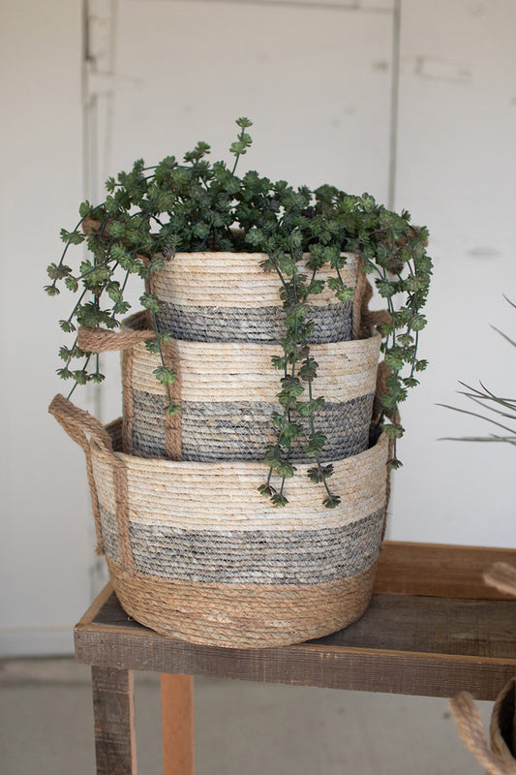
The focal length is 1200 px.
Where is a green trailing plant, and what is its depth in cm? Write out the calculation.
Pixel: (284, 243)
Endpoints: (80, 217), (420, 330)
Apparent span = sqrt((420 - 80)^2 + (330 - 217)^2) = 358 px
Real span: about 42.4 cm
Distance = focal length * real span / apparent span = 1200 * 42.4 / 358 = 142.1 cm
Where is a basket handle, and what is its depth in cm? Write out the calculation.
Pixel: (110, 339)
Endpoints: (77, 340), (155, 337)
Apparent span = sqrt((155 - 77)^2 + (340 - 337)^2) = 78 px
Real span: about 9.0 cm
Distance = focal length * real span / apparent span = 1200 * 9.0 / 78 = 138.5 cm
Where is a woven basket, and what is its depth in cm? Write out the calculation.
Pixel: (232, 541)
Endpoints: (93, 506), (372, 575)
Apparent span = sqrt((372 - 93)^2 + (575 - 506)^2) = 287 px
Real span: about 34.9 cm
Distance = focal length * real span / apparent span = 1200 * 34.9 / 287 = 145.9 cm
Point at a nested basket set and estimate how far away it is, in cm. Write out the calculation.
Pixel: (219, 464)
Endpoints: (225, 255), (245, 644)
Apparent span = sqrt((245 - 225)^2 + (644 - 255)^2) = 390 px
Real span: about 47.0 cm
Distance = focal length * real span / apparent span = 1200 * 47.0 / 390 = 144.6 cm
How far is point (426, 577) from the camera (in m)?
1.70
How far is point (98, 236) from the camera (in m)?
1.45
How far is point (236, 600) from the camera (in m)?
1.45
